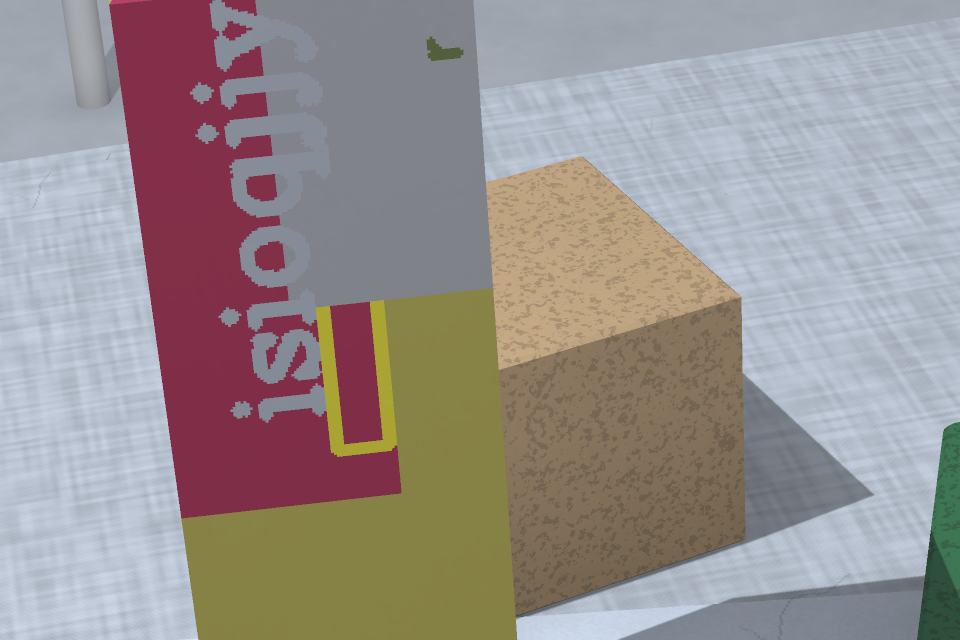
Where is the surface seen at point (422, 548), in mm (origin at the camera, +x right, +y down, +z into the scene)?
(-7, 28, 354)

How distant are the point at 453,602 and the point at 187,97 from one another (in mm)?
78

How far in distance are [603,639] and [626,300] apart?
0.200 feet

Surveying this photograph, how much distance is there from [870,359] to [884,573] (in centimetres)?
7.4

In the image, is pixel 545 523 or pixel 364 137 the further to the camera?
pixel 545 523

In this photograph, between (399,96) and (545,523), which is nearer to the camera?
(399,96)

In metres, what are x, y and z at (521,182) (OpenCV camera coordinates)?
(0.008, -0.026, 0.548)

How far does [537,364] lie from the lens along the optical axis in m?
0.495

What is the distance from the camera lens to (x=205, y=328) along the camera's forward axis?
13.18 inches

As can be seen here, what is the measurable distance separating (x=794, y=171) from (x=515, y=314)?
0.560 feet

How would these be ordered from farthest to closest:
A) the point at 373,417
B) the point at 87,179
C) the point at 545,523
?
1. the point at 87,179
2. the point at 545,523
3. the point at 373,417

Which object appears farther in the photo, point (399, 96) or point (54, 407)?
point (54, 407)

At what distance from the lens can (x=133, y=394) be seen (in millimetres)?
594

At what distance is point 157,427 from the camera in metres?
0.582

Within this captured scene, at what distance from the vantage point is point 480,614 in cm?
36.0

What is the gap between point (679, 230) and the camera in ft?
2.097

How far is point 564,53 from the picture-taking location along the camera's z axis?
2.363 meters

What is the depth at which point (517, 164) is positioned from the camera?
67.1 cm

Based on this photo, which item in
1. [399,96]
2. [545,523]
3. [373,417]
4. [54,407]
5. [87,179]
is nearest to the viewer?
[399,96]

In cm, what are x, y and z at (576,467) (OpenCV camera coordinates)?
(1.7, 2.6, 50.9)

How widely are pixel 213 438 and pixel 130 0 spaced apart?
0.058m

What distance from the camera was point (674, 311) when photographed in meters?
0.503

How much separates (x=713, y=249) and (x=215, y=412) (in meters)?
0.303
